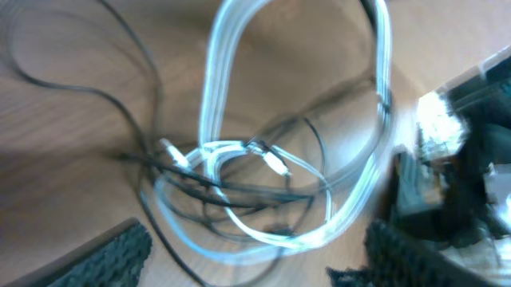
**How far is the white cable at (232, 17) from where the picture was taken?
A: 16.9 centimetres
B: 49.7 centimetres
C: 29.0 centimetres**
B

